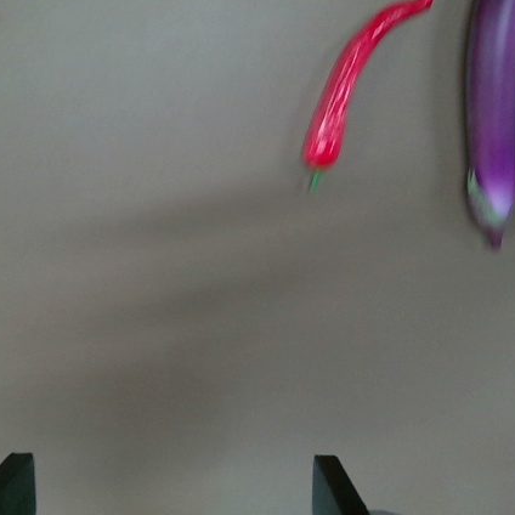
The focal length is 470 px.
Left or right in the image: which way should the eggplant seen at (502, 11) be moved to line up with the gripper?
[a] left [b] right
-> a
gripper goes 590 millimetres forward, fingertips past the red chili pepper seen at (327, 126)?
[a] No [b] Yes
-> b
Which direction, right or left, would a robot push the eggplant seen at (502, 11) to get it to the red chili pepper seen at (327, 126)?
[a] left [b] right
-> a
